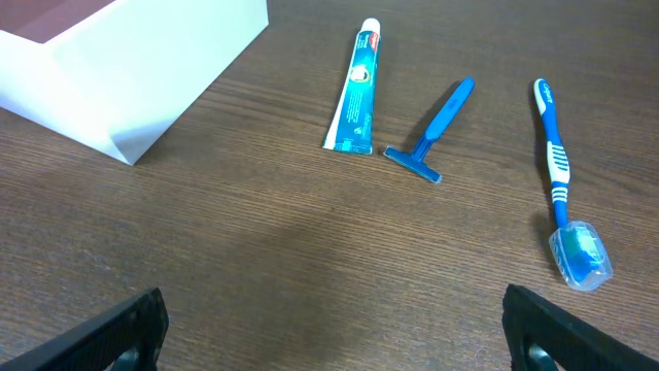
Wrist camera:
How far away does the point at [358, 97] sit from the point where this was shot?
25.4 cm
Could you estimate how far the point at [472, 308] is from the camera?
18.8 cm
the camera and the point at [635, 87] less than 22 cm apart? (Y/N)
N
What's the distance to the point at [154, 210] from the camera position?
21.1 cm
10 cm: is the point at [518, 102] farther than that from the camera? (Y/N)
Y
